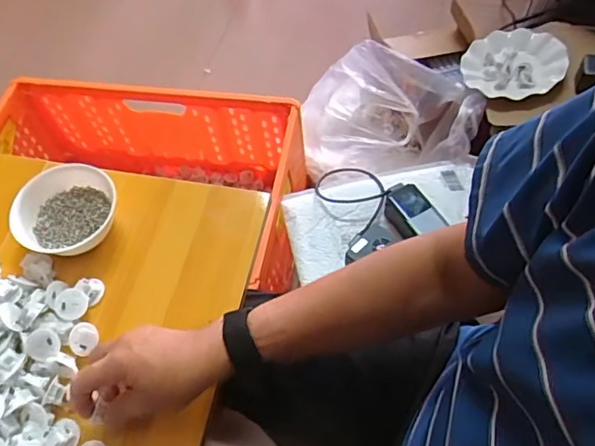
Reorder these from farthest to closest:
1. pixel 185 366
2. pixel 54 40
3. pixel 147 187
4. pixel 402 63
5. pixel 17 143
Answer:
1. pixel 54 40
2. pixel 17 143
3. pixel 402 63
4. pixel 147 187
5. pixel 185 366

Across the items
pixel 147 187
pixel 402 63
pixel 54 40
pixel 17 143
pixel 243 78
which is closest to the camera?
pixel 147 187

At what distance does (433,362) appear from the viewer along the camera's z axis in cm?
58.3

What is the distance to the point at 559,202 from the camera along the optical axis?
1.038 feet

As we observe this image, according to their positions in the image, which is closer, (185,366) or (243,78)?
(185,366)

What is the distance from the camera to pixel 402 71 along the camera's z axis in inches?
37.35

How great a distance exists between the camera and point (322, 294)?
454 millimetres

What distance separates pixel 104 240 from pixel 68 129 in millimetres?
635

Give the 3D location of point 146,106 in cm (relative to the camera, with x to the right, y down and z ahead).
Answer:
(-29.4, -22.6, 103.3)

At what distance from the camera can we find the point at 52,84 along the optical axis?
104.0 centimetres

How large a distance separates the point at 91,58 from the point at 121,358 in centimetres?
152.9

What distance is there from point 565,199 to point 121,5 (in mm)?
1671

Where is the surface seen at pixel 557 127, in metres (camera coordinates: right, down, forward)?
(0.177, -0.065, 0.365)

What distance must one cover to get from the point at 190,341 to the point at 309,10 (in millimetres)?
1396

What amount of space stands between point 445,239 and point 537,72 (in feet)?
2.038

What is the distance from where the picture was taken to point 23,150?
1.090 meters

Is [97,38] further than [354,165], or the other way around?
[97,38]

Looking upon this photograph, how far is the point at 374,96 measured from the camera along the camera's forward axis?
950 millimetres

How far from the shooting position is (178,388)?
45.8 cm

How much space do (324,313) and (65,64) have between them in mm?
1603

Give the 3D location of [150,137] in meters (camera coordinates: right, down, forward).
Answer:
(-0.313, -0.182, 1.134)

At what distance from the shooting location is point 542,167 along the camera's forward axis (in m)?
0.338
